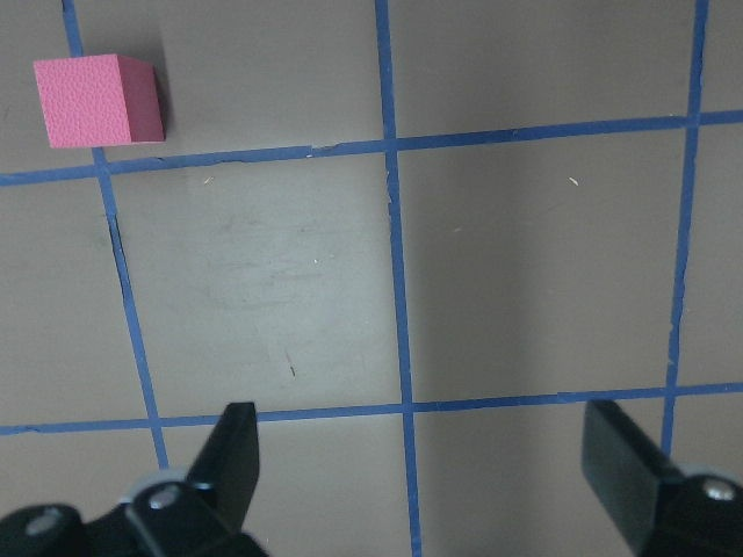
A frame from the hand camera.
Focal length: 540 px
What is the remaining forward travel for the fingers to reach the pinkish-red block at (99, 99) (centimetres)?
The forward offset of the pinkish-red block at (99, 99) from the gripper's fingertips along the gripper's axis is 23.4 cm.
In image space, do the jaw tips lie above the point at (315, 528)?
Yes.
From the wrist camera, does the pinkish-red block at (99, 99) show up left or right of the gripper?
In this image, the pinkish-red block at (99, 99) sits on the gripper's left.
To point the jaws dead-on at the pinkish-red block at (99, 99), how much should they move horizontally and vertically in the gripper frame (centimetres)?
The in-plane displacement from the gripper axis to the pinkish-red block at (99, 99) amounts to 20.9 cm to the left and 11.3 cm up.
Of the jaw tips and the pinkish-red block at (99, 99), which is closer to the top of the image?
The pinkish-red block at (99, 99) is nearer the top of the image than the jaw tips.
